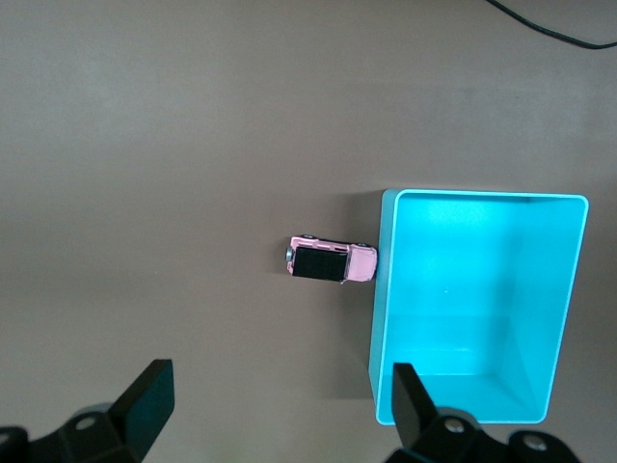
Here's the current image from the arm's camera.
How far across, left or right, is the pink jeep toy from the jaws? 18mm to the right.
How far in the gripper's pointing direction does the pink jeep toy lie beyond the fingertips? Around 345mm.
